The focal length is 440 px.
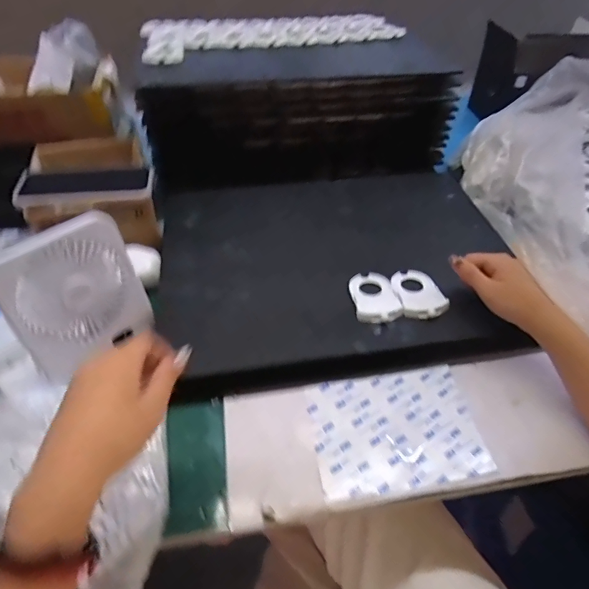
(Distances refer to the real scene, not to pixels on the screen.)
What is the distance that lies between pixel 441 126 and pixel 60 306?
24.65 inches

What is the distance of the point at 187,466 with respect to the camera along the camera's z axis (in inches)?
17.22

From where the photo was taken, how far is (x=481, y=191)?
29.90 inches

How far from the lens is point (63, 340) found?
0.478 metres

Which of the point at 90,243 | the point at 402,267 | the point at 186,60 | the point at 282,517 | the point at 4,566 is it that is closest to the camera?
the point at 4,566

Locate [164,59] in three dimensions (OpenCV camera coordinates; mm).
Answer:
(-196, -356, 687)

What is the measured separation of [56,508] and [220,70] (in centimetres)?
64.5

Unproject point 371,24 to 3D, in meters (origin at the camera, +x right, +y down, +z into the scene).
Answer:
(0.151, -0.523, 0.858)

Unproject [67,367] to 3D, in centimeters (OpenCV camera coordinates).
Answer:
(-24.4, 7.9, 48.8)

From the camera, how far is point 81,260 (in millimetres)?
462

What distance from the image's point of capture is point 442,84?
658 millimetres

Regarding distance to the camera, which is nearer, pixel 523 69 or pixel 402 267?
pixel 402 267

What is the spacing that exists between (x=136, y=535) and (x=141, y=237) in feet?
1.225

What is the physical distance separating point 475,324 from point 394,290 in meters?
0.108

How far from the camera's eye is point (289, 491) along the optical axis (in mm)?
414

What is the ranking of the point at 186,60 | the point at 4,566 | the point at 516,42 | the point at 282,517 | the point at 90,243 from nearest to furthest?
1. the point at 4,566
2. the point at 282,517
3. the point at 90,243
4. the point at 186,60
5. the point at 516,42

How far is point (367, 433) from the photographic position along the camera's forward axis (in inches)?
18.03

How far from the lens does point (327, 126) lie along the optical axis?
685 mm

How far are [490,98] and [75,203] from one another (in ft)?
2.835

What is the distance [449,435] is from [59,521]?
35.9 centimetres

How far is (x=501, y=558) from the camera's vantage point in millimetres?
641

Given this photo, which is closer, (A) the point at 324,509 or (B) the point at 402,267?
(A) the point at 324,509
